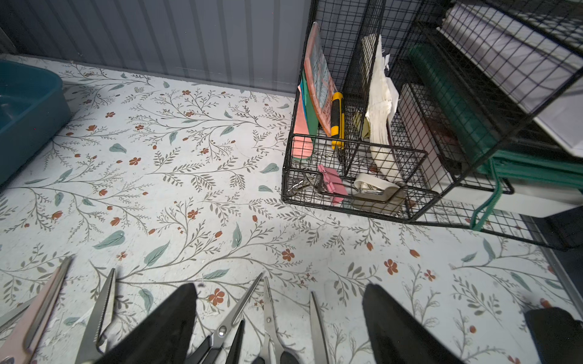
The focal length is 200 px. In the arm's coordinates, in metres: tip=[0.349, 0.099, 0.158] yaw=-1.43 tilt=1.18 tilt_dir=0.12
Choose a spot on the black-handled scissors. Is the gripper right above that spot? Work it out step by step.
Black-handled scissors: pixel (207, 352)
Spot straight below the gripper: (274, 334)
Gap right in the image ≈ -0.063 m
Gap up in the image ≈ -0.014 m
Image right, in the arm's axes = (cos(yaw), sin(yaw)) = (cos(-1.43), sin(-1.43)) = (0.140, -0.990)
Image up, in the arm's axes = (-sin(yaw), cos(yaw)) = (0.990, 0.140)
Move = gap right × image right + gap up × image up = -0.063 × (0.140, -0.990) + (-0.014) × (0.990, 0.140) = (-0.023, 0.060) m
Goal = tip + move = (0.349, 0.099) + (-0.023, 0.060) = (0.326, 0.159) m
Distance to move = √((-0.023)² + 0.060²) = 0.064 m
Lined up (within 0.02 m)? 0.064 ≥ 0.02, so no
